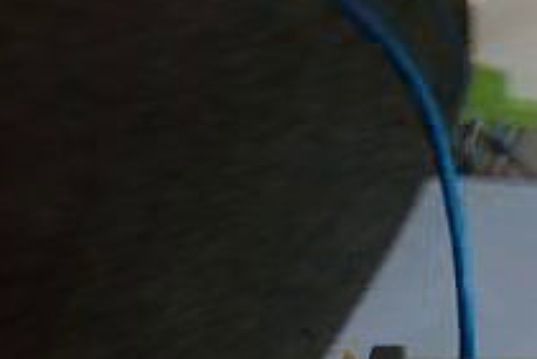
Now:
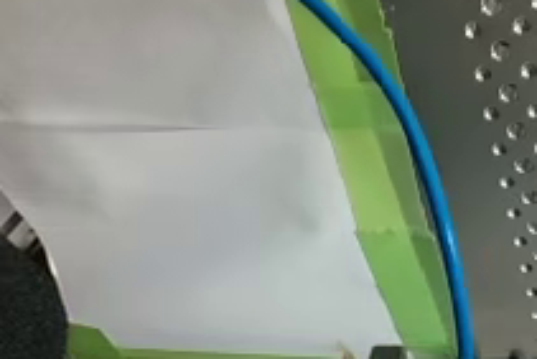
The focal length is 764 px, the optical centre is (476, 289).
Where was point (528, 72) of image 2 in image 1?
out of view
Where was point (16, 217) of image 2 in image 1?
out of view
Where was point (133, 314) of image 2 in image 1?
out of view
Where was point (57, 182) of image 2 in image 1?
out of view
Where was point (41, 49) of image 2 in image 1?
out of view
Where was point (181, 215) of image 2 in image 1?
out of view
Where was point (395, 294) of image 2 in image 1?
out of view
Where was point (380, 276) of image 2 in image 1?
out of view
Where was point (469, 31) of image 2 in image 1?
out of view
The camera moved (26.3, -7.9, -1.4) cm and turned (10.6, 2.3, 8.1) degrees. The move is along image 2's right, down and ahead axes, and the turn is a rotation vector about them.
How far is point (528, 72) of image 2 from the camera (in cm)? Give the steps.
Match in image 1: out of view, so can't triangulate
Depth ≈ 32.5 cm
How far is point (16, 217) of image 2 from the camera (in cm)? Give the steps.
Match in image 1: out of view, so can't triangulate
Depth ≈ 54.1 cm
